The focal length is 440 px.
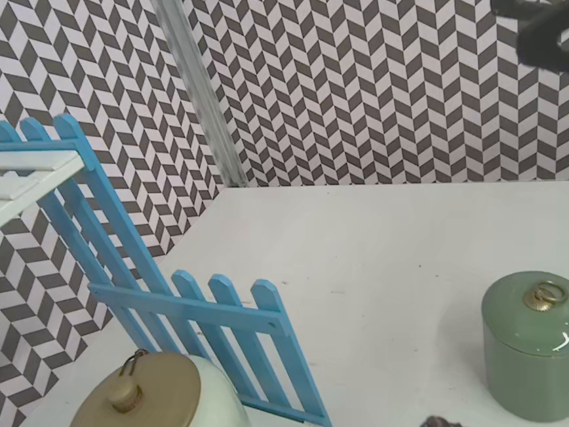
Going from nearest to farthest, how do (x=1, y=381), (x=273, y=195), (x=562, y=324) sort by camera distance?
(x=562, y=324), (x=1, y=381), (x=273, y=195)

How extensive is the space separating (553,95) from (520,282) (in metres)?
0.36

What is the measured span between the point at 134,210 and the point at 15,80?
0.751 feet

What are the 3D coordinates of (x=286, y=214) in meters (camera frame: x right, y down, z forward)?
(0.007, 0.002, 0.695)

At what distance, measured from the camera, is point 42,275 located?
553mm

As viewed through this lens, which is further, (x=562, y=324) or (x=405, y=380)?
(x=405, y=380)

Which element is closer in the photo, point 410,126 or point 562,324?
point 562,324

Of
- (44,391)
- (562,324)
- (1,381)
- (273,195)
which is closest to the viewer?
(562,324)

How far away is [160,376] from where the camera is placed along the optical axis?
1.096 feet

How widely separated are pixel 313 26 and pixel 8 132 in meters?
0.47

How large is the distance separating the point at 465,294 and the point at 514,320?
14.4 centimetres

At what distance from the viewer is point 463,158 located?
687 mm

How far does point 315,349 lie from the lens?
47.3 centimetres

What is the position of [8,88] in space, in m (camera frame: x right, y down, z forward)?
(-0.317, -0.135, 0.517)

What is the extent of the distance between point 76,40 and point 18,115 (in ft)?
0.43

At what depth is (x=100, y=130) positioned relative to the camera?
628mm

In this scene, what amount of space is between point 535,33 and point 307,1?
0.52 meters

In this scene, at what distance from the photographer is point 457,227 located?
1.816 ft

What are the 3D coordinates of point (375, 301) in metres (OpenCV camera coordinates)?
(0.106, 0.094, 0.499)

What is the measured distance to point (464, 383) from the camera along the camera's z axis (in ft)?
1.30

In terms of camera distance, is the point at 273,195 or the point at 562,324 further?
the point at 273,195

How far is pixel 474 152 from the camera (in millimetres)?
674

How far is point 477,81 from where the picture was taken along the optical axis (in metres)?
0.61
